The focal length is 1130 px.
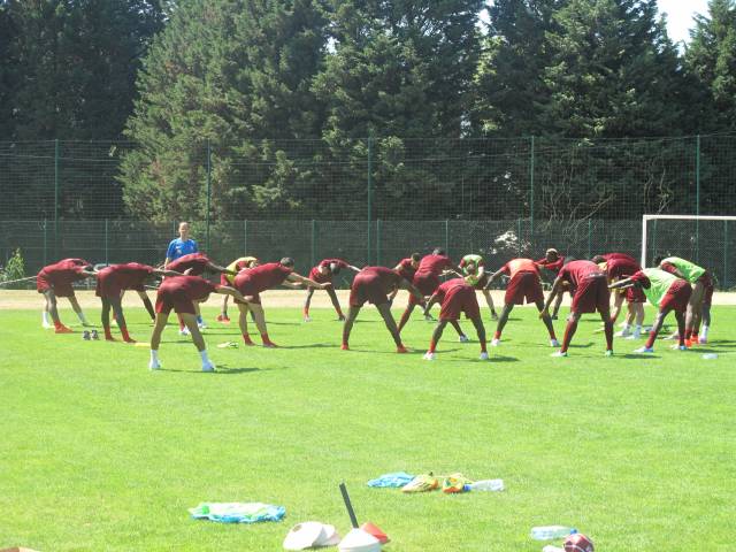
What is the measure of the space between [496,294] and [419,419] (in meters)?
24.5

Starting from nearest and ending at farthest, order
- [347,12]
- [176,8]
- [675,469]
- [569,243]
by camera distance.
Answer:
[675,469], [569,243], [347,12], [176,8]

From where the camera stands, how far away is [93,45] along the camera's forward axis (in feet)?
191

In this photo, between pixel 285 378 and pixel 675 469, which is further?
pixel 285 378

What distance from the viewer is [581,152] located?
146 feet

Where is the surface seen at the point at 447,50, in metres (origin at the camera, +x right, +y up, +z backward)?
(3.44, 9.73, -48.56)

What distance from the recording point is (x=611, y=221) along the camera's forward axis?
40875 mm

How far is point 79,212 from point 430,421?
36.2 m

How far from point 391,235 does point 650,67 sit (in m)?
13.2

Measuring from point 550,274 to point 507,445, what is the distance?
27801 mm

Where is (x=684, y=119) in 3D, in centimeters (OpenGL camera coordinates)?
(1315, 652, -4681)

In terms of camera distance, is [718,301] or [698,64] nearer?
[718,301]

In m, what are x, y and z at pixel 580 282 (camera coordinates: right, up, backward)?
(3.63, -0.11, -19.28)

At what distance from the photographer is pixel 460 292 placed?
1864 cm

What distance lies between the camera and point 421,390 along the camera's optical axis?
49.9 feet

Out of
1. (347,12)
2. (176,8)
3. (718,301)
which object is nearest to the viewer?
(718,301)

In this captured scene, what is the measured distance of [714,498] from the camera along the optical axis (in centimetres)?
903

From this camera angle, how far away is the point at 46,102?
184 feet

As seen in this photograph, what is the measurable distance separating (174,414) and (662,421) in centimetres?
561

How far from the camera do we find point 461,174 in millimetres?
45031

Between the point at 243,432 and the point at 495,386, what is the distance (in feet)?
15.2

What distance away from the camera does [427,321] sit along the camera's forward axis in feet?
87.9

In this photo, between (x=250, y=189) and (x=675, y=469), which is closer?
(x=675, y=469)
